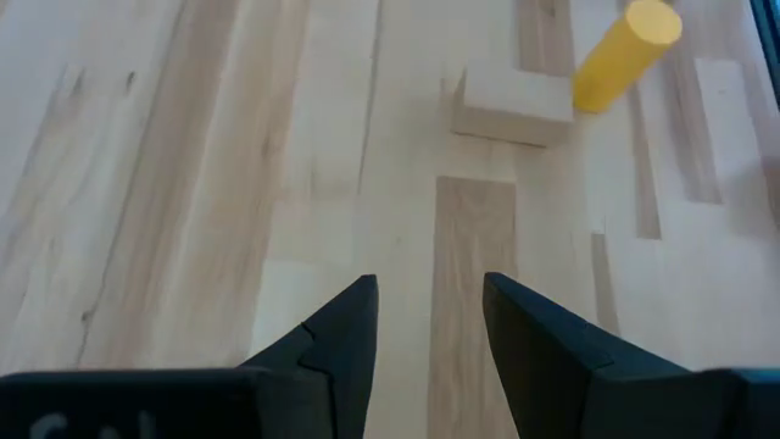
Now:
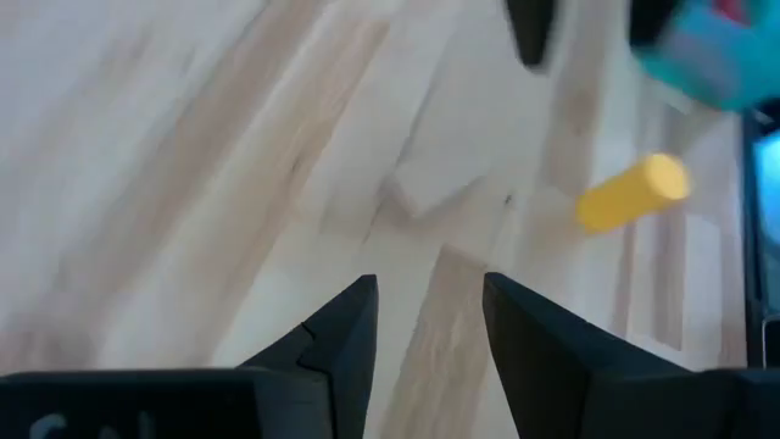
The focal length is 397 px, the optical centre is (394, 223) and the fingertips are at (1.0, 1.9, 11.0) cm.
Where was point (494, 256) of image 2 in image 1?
[495, 174]
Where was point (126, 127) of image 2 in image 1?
[97, 167]
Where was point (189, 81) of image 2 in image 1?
[137, 95]
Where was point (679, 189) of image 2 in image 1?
[675, 30]
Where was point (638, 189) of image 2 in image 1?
[629, 47]
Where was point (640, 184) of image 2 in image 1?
[630, 40]
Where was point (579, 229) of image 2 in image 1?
[579, 115]
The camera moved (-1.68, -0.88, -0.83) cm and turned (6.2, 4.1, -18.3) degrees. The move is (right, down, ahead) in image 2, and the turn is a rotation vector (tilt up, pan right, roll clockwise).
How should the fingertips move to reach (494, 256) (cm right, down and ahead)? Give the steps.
Same point in image 1: (495, 174)
Lens distortion: small
With the camera's turn undone = (495, 174) rotated by (-6.2, -4.1, 18.3) degrees = (469, 246)
Parallax in x = 469 - 494 = -25 px
Pixels from centre = 469 - 394 = 75 px
Depth = (focal length × move right - pixels from centre × move ahead) / parallax = (397 × (-1.68) - 75 × (-0.83)) / (-25) = (-666.96 - (-62.25)) / (-25) = -604.71 / (-25) = 24.2 cm
Right of the camera = (x - centre x) × depth / focal length = (494 - 394) × 24.2 / 397 = 6.1 cm
Down from the camera = (y - centre y) × depth / focal length = (256 - 223) × 24.2 / 397 = 2.0 cm
From the fingertips = (right, down, depth) - fingertips = (6.1, 2.0, 24.2) - (1.0, 1.9, 11.0) = (5.1, 0.1, 13.2) cm
Between the fingers? no
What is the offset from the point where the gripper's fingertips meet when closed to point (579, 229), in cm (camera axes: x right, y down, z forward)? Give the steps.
Same point in image 1: (579, 115)
Lens distortion: small
With the camera's turn undone = (579, 115) rotated by (-6.2, -4.1, 18.3) degrees = (560, 218)
Parallax in x = 560 - 579 = -19 px
Pixels from centre = 560 - 394 = 166 px
Depth = (focal length × move right - pixels from centre × move ahead) / parallax = (397 × (-1.68) - 166 × (-0.83)) / (-19) = (-666.96 - (-137.78)) / (-19) = -529.18 / (-19) = 27.9 cm
Right of the camera = (x - centre x) × depth / focal length = (579 - 394) × 27.9 / 397 = 13.0 cm
Down from the camera = (y - centre y) × depth / focal length = (229 - 223) × 27.9 / 397 = 0.4 cm
From the fingertips = (right, down, depth) - fingertips = (13.0, 0.4, 27.9) - (1.0, 1.9, 11.0) = (12.0, -1.5, 16.9) cm
Between the fingers? no
